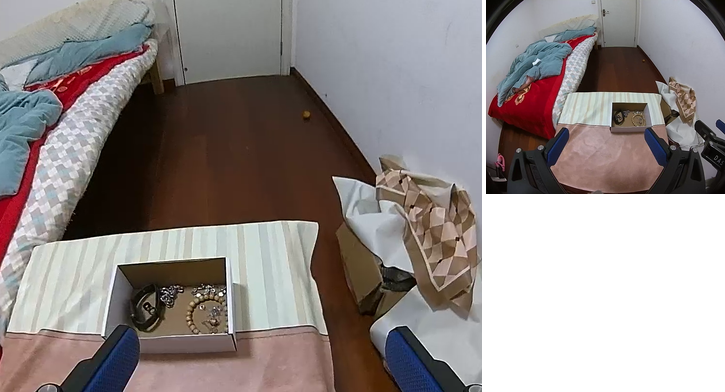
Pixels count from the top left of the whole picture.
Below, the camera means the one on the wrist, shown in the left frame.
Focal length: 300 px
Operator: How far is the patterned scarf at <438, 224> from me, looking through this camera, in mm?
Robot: ~669 mm
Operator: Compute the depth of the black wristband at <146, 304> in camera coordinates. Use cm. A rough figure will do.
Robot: ~44 cm
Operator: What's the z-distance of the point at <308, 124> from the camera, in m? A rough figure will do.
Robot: ~1.73 m
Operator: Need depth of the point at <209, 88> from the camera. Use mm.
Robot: ~2239 mm
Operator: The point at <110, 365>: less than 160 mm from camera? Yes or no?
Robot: yes
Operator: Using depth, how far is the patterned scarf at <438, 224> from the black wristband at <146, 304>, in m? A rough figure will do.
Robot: ~0.73 m
